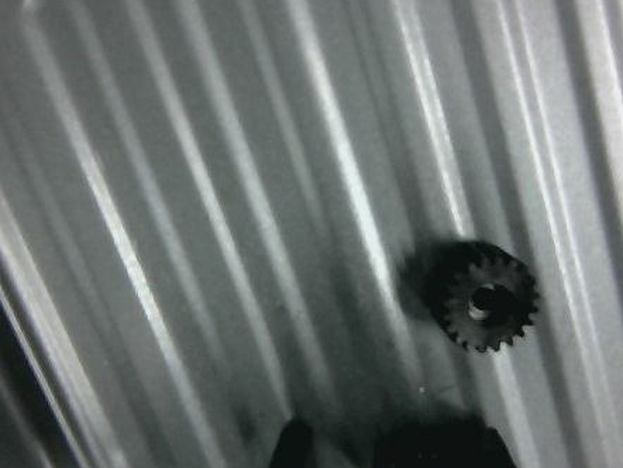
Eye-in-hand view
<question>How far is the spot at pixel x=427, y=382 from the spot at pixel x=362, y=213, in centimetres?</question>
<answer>approx 4.2 centimetres</answer>
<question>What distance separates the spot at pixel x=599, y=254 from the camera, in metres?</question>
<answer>Roughly 0.142 metres.</answer>
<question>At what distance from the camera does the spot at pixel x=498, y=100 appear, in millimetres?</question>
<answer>Depth: 133 millimetres.</answer>
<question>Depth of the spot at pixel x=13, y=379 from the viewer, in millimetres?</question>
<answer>Roughly 145 millimetres from the viewpoint.</answer>
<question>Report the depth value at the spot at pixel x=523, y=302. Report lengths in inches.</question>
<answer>Depth: 5.2 inches.</answer>
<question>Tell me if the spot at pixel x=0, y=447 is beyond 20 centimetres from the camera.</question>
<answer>Nope.</answer>
